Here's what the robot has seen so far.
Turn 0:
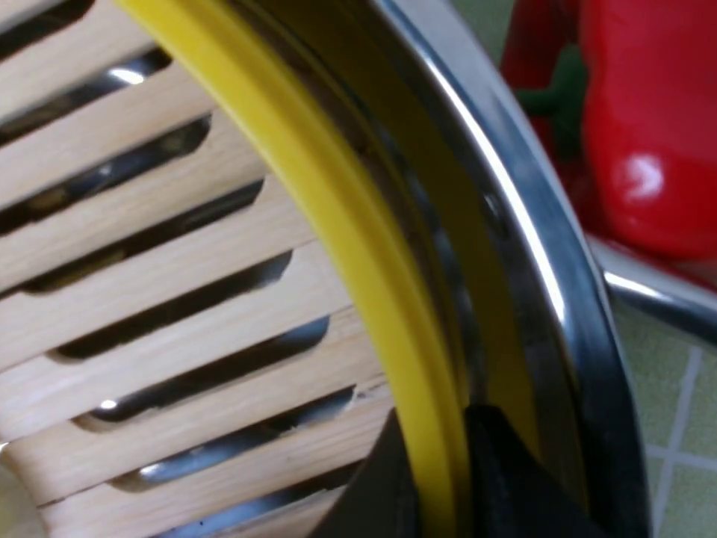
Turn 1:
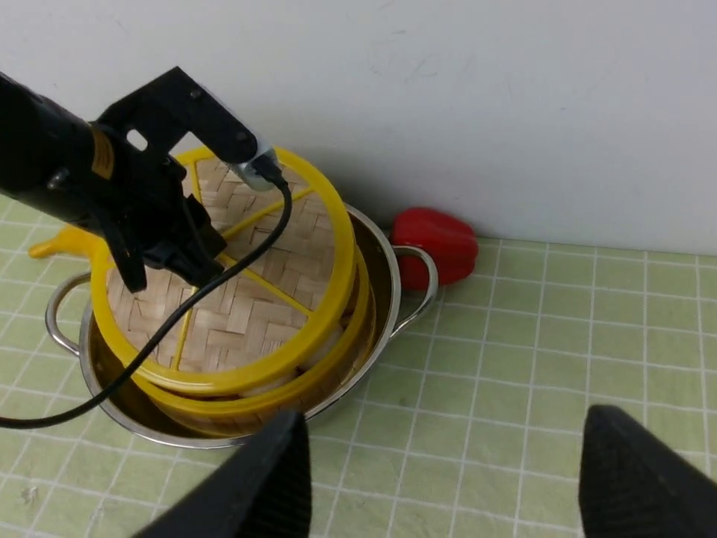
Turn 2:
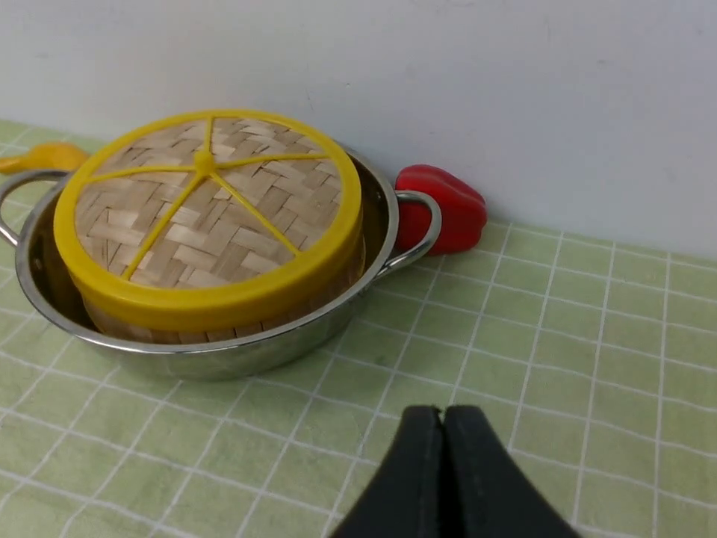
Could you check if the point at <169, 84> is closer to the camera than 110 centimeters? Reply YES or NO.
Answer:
YES
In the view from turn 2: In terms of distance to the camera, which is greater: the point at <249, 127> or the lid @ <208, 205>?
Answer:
the point at <249, 127>
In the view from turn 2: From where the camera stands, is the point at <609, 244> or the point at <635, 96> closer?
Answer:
the point at <635, 96>
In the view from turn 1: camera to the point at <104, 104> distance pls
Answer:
68.7 centimeters
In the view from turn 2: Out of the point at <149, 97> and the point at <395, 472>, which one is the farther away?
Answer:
the point at <149, 97>
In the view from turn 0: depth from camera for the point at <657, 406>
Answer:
15.1 centimeters
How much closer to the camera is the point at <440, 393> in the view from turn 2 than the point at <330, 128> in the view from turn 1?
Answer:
15.0 centimeters
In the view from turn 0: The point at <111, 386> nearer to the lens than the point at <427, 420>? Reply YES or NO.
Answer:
NO
